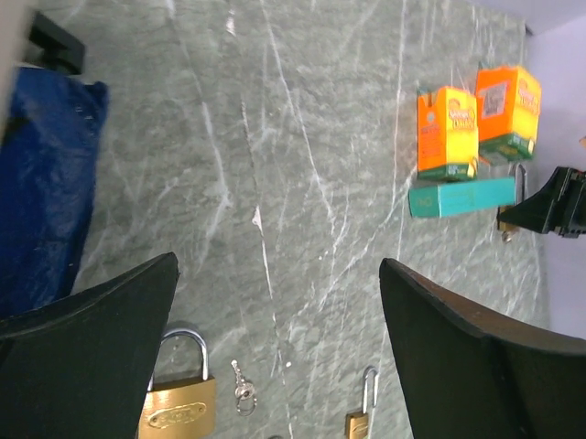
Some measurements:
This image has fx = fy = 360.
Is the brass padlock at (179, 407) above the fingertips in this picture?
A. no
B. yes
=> A.
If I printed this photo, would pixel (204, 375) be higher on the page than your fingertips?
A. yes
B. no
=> B.
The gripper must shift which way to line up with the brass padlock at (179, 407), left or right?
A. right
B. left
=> B.
